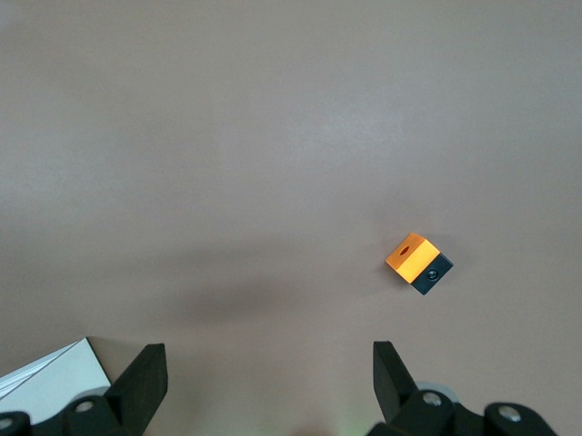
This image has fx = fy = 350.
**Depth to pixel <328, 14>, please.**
Approx. 0.590 metres.

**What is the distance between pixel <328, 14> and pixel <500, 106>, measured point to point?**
Approx. 0.335 metres.

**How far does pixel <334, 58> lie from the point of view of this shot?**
Approx. 0.598 metres.

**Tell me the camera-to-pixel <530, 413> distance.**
Approx. 0.096 metres.

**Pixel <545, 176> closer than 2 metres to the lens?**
Yep.

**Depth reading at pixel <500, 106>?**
Approx. 0.604 metres.

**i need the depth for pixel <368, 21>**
Approx. 0.590 metres.

